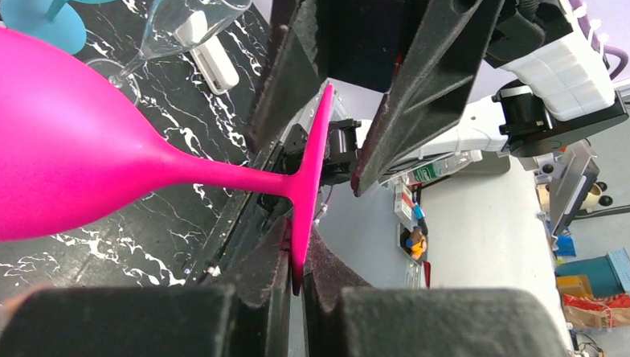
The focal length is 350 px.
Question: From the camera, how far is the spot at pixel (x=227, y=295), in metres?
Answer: 0.036 m

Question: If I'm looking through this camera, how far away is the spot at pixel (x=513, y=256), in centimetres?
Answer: 236.8 cm

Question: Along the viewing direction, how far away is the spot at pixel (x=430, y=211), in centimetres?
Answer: 298.5 cm

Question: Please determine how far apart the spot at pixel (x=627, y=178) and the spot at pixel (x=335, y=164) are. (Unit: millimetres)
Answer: 2978 mm

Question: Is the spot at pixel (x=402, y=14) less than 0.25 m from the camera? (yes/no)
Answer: Yes

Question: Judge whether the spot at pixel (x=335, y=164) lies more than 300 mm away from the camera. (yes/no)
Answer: Yes

